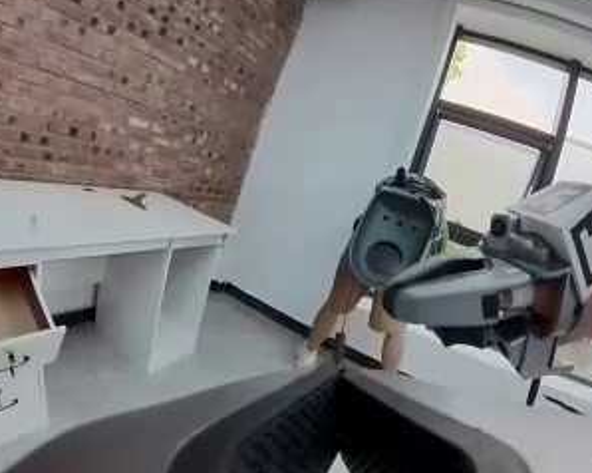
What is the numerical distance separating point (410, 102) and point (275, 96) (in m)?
1.052

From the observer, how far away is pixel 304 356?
71.19 inches

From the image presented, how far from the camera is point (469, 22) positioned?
5.682 feet

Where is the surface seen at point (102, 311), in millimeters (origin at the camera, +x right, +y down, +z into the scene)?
(-1033, 398, 1472)

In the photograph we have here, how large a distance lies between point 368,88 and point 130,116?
1.512 metres

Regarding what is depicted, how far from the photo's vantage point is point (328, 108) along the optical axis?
6.757 feet

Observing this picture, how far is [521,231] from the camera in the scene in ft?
0.731

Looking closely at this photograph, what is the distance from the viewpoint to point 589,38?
1.214 m

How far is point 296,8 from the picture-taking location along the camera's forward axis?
200.5 centimetres

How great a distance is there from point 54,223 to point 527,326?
112.6cm

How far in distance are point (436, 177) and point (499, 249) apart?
2.084 meters

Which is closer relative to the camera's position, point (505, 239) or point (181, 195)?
point (505, 239)

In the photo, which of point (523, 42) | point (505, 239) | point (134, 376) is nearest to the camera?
point (505, 239)

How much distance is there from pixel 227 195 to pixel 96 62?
4.321ft

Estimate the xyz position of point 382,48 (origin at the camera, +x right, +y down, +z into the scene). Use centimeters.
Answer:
(58.9, -134.3, 185.5)

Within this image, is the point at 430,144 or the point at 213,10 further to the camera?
the point at 430,144

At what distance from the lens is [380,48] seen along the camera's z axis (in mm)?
1861

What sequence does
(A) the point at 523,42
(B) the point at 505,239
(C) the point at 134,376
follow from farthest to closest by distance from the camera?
1. (A) the point at 523,42
2. (C) the point at 134,376
3. (B) the point at 505,239

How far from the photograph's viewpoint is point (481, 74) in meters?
1.844

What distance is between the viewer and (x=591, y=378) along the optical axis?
1710 millimetres

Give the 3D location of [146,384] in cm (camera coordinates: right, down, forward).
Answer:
(-71.3, 69.3, 129.2)

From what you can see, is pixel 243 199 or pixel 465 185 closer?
pixel 465 185

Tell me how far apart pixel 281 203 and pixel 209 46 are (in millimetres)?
1174
